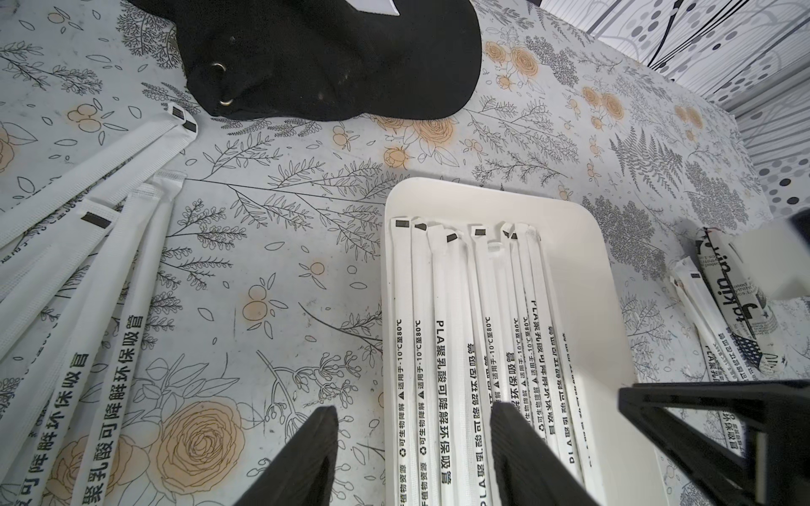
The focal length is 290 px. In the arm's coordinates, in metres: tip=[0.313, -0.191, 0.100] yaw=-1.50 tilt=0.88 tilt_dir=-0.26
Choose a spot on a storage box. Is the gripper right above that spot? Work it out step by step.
Storage box: pixel (569, 245)
Going straight down, the gripper lands at: (356, 392)
Offset right in the image ≈ 0.173 m
Offset up in the image ≈ 0.105 m
Image right, in the arm's axes = (cos(yaw), sin(yaw)) = (cos(-1.50), sin(-1.50)) = (0.071, -0.997)
Image up, in the arm's axes = (-sin(yaw), cos(yaw)) = (0.997, 0.071)
Move = offset right × image right + offset up × image up = 0.173 × (0.071, -0.997) + 0.105 × (0.997, 0.071) = (0.117, -0.165) m
New position = tip + move = (0.313, -0.191) + (0.117, -0.165) = (0.430, -0.356) m
Distance to move = √(0.117² + (-0.165)²) = 0.202 m
Lined up (within 0.02 m)? 0.202 ≥ 0.02, so no
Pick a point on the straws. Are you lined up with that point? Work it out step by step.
Straws: pixel (441, 350)
Going straight down, the gripper lands at: (356, 392)
Offset right in the image ≈ 0.054 m
Offset up in the image ≈ 0.023 m
Image right, in the arm's axes = (cos(yaw), sin(yaw)) = (cos(-1.50), sin(-1.50)) = (0.071, -0.997)
Image up, in the arm's axes = (-sin(yaw), cos(yaw)) = (0.997, 0.071)
Move = offset right × image right + offset up × image up = 0.054 × (0.071, -0.997) + 0.023 × (0.997, 0.071) = (0.027, -0.052) m
New position = tip + move = (0.313, -0.191) + (0.027, -0.052) = (0.340, -0.243) m
Distance to move = √(0.027² + (-0.052)²) = 0.059 m
Lined up (within 0.02 m)? 0.059 ≥ 0.02, so no
